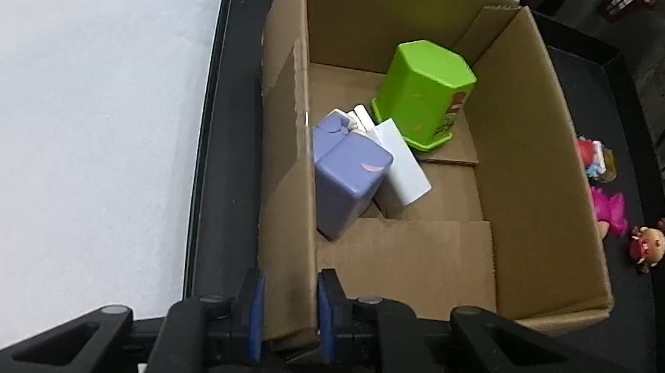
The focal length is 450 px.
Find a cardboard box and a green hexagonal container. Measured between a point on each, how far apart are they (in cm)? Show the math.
Cardboard box: pixel (546, 155), depth ≈ 22.3 cm
Green hexagonal container: pixel (425, 94), depth ≈ 25.4 cm
Difference in the image plane ≈ 7.3 cm
Depth difference = 25.4 − 22.3 = 3.1 cm
Total distance = √(difference in the image plane² + depth difference²) = √(7.3² + 3.1²) = 7.9 cm
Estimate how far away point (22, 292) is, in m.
0.211
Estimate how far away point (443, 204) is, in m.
0.279
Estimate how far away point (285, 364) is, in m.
0.231
